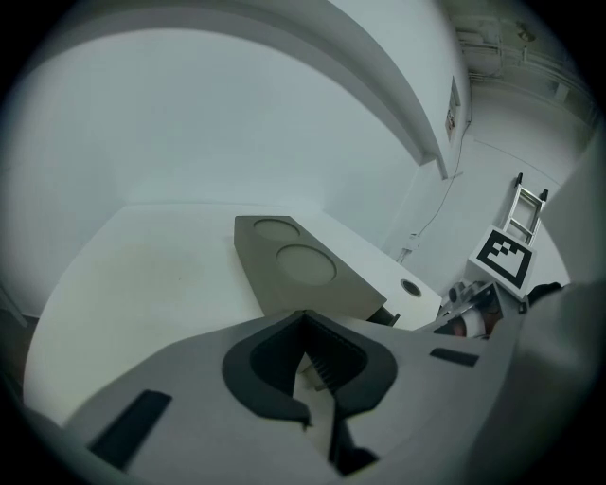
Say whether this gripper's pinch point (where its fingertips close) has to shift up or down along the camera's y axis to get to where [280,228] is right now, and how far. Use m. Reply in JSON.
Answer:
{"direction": "up", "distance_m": 0.079}

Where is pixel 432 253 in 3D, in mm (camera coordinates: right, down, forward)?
(1367, 116, 1221)

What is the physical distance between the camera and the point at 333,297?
5.82 inches

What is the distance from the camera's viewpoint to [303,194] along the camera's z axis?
607 mm

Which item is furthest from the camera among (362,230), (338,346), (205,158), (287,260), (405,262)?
(405,262)

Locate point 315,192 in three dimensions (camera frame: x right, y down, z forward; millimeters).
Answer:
(55, -230, 636)

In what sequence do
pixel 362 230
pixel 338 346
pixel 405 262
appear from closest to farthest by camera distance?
pixel 338 346, pixel 362 230, pixel 405 262

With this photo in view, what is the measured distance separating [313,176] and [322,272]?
1.688 ft

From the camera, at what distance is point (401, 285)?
0.316 meters

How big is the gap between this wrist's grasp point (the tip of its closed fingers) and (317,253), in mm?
115

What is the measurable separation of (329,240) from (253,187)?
1.079 ft

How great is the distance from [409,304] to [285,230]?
0.308m

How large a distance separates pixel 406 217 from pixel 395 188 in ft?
1.731

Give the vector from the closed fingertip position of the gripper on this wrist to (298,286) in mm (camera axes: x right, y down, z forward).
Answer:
(-14, -6, 41)

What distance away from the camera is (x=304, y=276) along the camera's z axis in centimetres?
16.7

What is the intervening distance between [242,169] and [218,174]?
0.273 feet

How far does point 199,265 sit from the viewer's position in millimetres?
208

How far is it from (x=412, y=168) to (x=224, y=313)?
1.508 meters

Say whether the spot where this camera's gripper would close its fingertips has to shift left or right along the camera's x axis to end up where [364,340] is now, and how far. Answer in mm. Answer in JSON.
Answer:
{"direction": "right", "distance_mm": 23}

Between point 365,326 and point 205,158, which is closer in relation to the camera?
point 365,326

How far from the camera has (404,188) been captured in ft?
3.568

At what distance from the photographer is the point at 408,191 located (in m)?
1.167

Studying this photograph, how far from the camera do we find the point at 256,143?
402 mm

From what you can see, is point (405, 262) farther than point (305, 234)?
Yes

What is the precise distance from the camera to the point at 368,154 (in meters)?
0.663

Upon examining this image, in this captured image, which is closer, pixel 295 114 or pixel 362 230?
pixel 295 114

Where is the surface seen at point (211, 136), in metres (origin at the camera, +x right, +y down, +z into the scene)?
(-0.275, -0.316, 0.325)
